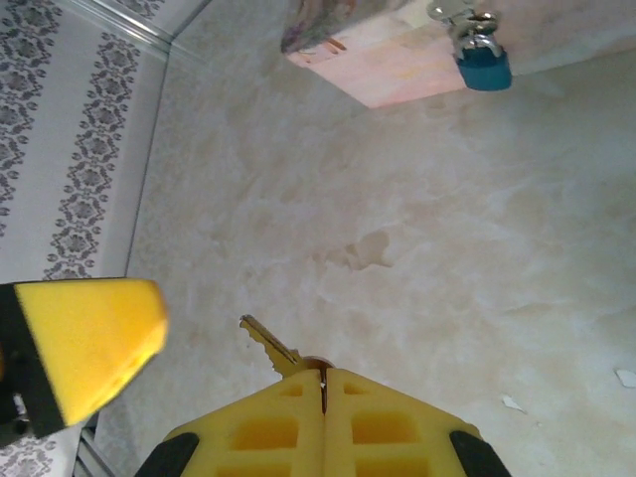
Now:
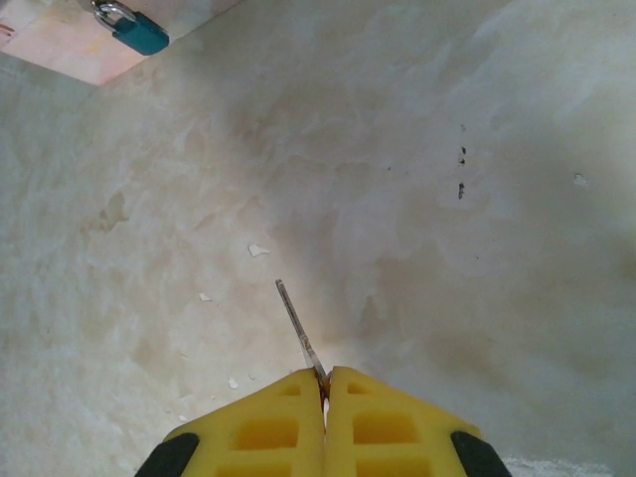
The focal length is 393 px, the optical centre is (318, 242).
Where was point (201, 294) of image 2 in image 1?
[505, 397]
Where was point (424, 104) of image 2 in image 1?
out of view
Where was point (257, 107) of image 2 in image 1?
out of view
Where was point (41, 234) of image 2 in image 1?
[257, 243]
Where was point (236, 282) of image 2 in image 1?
[579, 407]
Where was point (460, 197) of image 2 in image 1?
out of view
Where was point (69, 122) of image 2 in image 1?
[317, 138]
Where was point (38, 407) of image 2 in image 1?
hidden
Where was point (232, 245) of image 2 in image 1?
[580, 357]
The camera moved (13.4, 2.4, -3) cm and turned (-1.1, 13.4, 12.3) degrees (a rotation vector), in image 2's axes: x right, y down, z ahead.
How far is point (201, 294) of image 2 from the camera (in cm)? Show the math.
Match in image 1: (505, 397)
Lens distortion: small
Corrected for the turn = (505, 397) rotated by (1.1, -13.4, -12.3) degrees = (426, 346)
Shift in x = 426 - 201 = 225 px
Pixels from centre = 426 - 318 = 108 px
Depth = (focal length * move right - pixels from centre * move ahead) / shift = (393 * 13.4 - 108 * (-3)) / 225 = (5266.2 - (-324)) / 225 = 5590.2 / 225 = 24.8 cm
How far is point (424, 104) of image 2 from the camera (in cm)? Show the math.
Match in image 1: out of view, so can't triangulate
Depth ~ 16.6 cm
